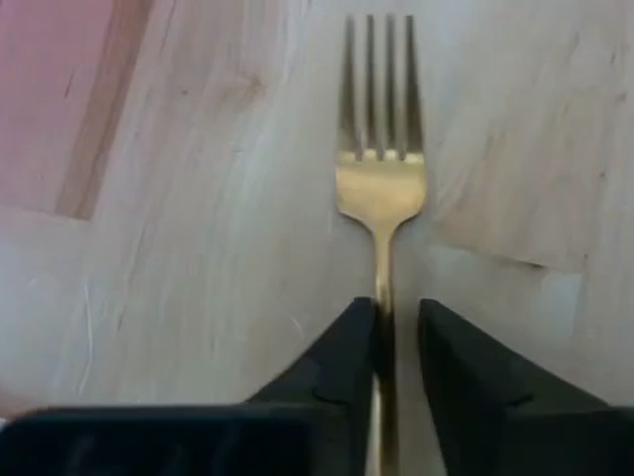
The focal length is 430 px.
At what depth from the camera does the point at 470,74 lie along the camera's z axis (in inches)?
4.36

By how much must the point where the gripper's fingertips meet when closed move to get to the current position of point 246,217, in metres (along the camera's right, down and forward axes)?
(-0.038, -0.025, 0.005)

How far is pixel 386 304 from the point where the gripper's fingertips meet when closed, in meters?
0.006

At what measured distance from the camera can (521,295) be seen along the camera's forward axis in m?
0.102

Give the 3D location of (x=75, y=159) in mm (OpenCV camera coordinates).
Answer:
(-64, -21, 120)

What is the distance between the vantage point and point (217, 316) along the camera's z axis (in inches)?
4.33

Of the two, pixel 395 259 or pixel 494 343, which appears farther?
pixel 395 259

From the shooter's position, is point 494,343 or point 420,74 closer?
point 494,343

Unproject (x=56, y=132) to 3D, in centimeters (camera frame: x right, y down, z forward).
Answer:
(-6.9, -2.8, 12.1)

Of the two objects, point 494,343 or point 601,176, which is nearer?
point 494,343

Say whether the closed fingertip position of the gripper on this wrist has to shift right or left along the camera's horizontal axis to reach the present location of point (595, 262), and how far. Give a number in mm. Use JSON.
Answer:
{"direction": "right", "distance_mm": 50}

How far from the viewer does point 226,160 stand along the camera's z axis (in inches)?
4.53

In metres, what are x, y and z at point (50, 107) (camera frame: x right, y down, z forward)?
(-0.071, -0.035, 0.122)

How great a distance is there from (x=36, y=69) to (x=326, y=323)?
10.5 centimetres

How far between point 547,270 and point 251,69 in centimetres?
9.4

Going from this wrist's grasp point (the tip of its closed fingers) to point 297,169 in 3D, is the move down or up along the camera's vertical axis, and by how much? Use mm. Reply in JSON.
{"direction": "up", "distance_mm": 38}

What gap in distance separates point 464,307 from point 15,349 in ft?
0.374

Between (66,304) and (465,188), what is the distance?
4.19 inches

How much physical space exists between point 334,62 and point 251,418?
0.333 ft

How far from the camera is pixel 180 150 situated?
0.383 ft

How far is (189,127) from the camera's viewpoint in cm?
11.7

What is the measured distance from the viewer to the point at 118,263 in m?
0.115

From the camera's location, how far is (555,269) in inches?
4.03

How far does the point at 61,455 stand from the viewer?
1.47 inches

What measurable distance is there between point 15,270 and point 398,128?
0.106m
